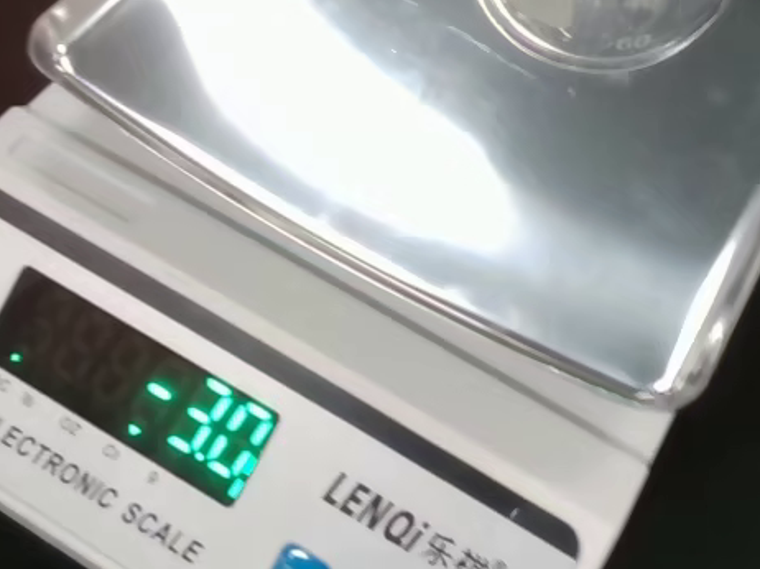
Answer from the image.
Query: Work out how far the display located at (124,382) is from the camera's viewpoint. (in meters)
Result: around 0.252 m
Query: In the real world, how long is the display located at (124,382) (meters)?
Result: around 0.078 m
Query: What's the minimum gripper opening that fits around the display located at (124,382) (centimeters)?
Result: around 2.5 cm
